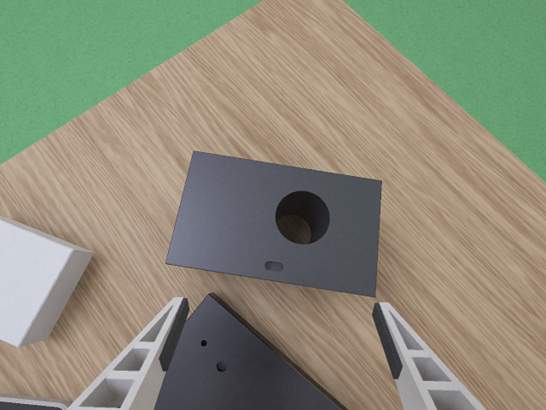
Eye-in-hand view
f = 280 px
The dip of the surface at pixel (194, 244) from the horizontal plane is 0 degrees.
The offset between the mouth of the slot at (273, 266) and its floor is 0.005 metres.
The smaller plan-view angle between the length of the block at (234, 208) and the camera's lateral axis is 9 degrees.
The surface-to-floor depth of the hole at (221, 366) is 0.005 metres.
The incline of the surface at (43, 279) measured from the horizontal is 0 degrees.
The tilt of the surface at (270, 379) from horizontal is 0 degrees.
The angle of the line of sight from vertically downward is 15 degrees.
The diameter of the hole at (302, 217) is 0.034 metres.
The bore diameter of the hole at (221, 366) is 0.007 metres.
